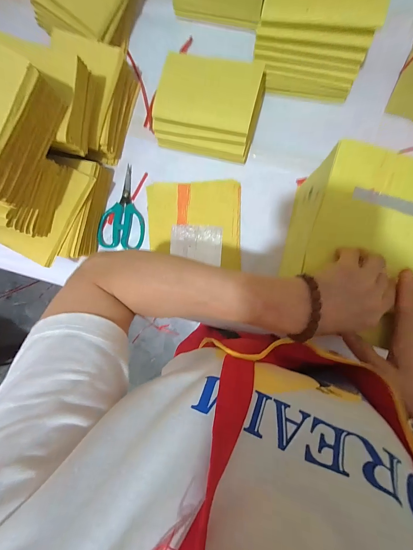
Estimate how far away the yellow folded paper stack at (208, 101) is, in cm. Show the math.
Edges: (155, 92), (258, 115)
Physical size ≈ 17.4 cm
Size in the image = √((258 - 155)² + (115 - 92)²) = 106 px
Focal length ≈ 270 px
Depth = focal length · physical size / size in the image = 270 · 17.4 / 106 = 44.3 cm
